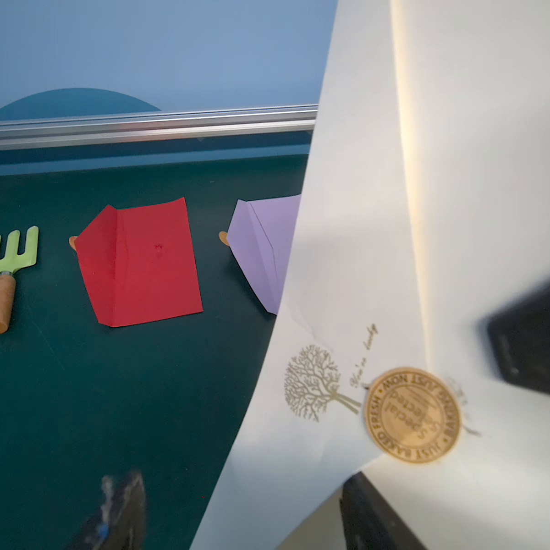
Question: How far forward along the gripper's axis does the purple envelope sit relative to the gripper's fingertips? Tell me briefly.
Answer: Estimated 40.1 cm.

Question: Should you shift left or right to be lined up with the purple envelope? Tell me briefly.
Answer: The purple envelope? right.

